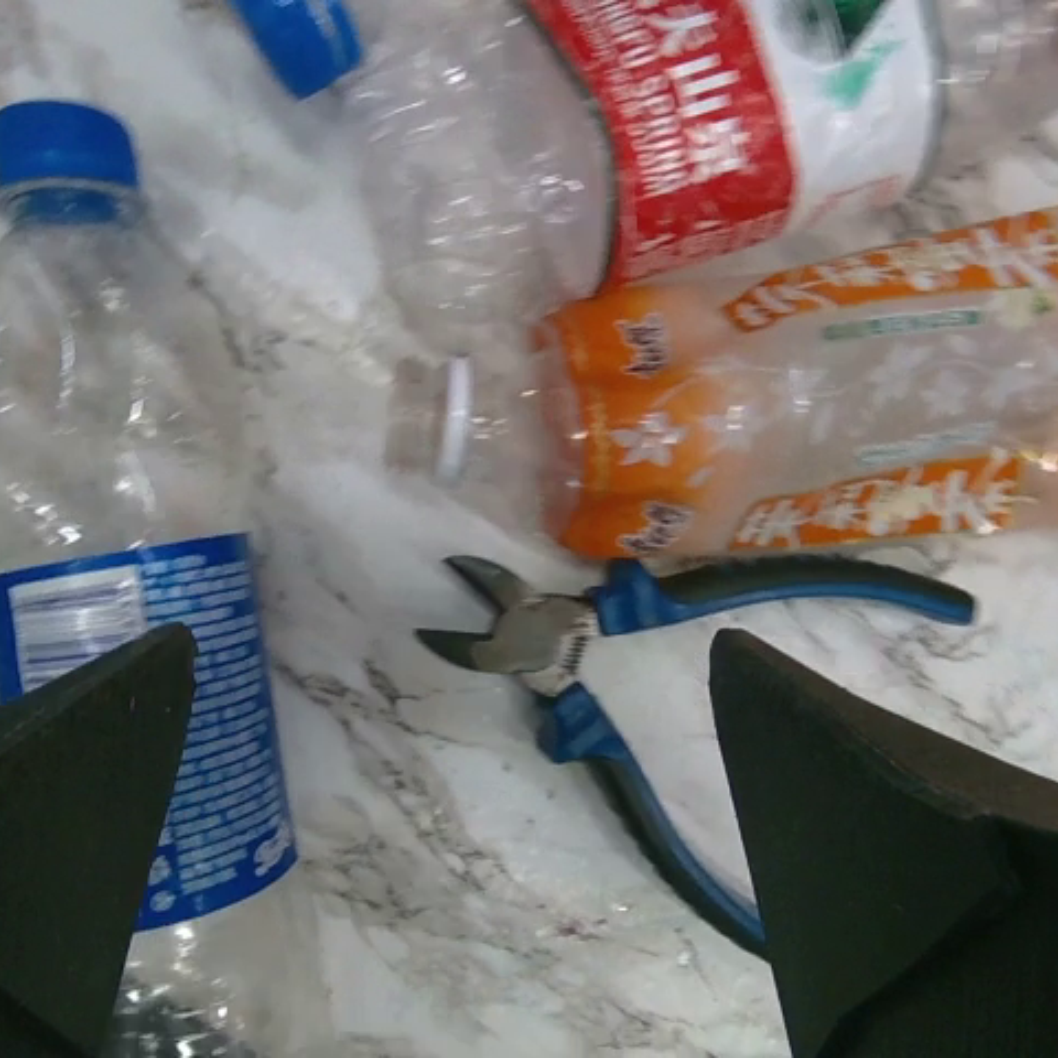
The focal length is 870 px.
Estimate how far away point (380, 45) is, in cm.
19.8
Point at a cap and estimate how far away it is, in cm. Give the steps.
Location: (45, 137)
Opposite edges: (65, 102), (65, 179)
Apparent size = 179 - 102 = 77 px
Real size ≈ 1.6 cm
Distance from the camera = focal length * real size / apparent size = 870 * 1.6 / 77 = 18.1 cm
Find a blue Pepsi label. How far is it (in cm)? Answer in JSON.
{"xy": [54, 616], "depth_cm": 16.9}
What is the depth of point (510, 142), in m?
0.187
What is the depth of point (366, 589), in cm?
23.1
